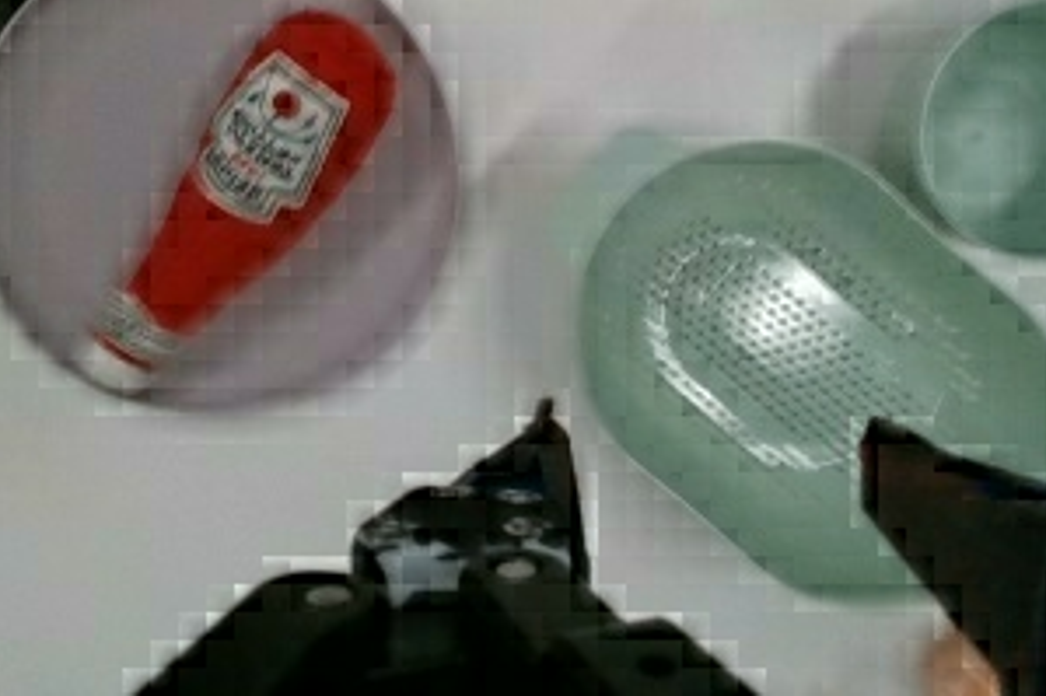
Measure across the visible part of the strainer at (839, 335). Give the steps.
Actual size ≈ 18.1 cm
Edges: (685, 506), (932, 234)
Size in the image = √((932 - 685)² + (506 - 234)²) = 367 px
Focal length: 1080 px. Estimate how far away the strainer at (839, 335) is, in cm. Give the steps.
Distance = focal length × actual size / size in the image = 1080 × 18.1 / 367 = 53.3 cm
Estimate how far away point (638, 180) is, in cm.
58.2
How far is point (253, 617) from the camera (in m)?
0.100
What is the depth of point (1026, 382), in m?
0.534
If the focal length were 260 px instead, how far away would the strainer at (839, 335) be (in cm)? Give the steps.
Distance = focal length × actual size / size in the image = 260 × 18.1 / 367 = 12.8 cm
